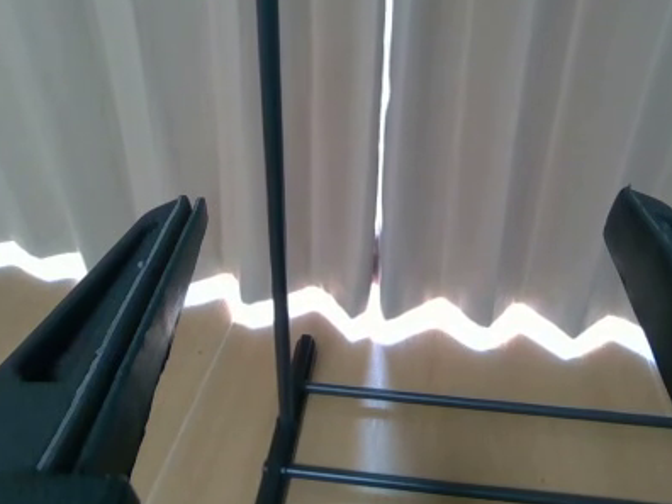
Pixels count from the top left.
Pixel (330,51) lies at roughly 84.6cm from the camera.
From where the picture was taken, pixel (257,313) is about 112.2cm away.
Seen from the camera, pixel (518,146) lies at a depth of 84.6cm.
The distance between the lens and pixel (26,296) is 115.6cm.
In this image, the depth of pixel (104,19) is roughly 89.2cm.
